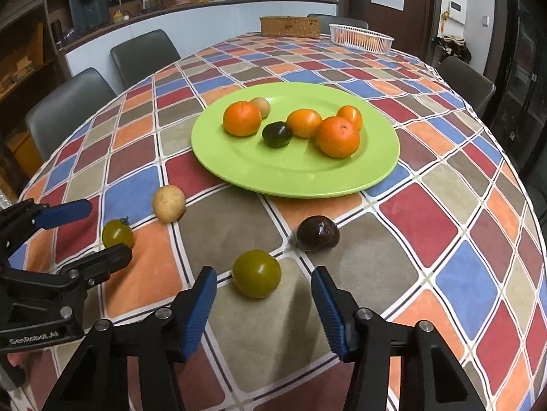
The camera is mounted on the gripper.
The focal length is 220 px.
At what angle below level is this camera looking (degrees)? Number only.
52
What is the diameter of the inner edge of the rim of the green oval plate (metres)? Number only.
0.198
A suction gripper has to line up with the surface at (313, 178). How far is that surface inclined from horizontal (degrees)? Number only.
20
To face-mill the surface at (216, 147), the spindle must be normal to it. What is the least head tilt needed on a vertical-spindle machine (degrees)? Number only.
18
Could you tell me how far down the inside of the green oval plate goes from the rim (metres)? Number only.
0.016
